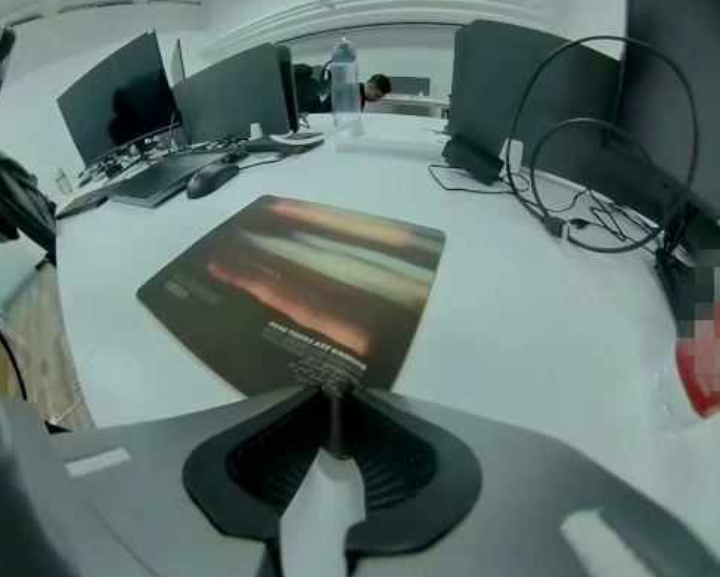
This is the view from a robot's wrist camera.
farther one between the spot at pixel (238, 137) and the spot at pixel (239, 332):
spot at pixel (238, 137)
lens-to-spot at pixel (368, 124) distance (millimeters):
639
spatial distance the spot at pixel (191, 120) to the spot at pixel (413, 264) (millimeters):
916
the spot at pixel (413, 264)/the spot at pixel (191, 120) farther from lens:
spot at pixel (191, 120)
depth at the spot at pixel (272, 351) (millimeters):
126
